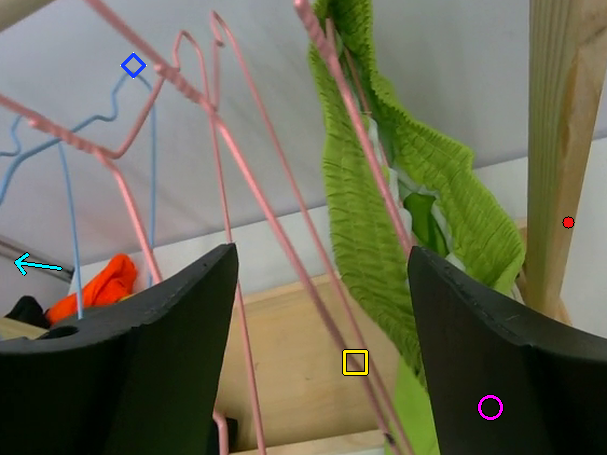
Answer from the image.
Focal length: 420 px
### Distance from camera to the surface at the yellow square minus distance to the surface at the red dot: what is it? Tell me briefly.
Something like 29.3 centimeters.

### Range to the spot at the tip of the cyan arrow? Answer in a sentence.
The spot at the tip of the cyan arrow sits about 92.3 centimeters away.

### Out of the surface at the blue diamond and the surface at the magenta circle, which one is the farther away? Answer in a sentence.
My answer is the surface at the blue diamond.

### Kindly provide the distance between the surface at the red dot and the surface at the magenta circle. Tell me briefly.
Looks like 28.1 centimeters.

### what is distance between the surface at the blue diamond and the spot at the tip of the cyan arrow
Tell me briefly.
About 62.1 centimeters.

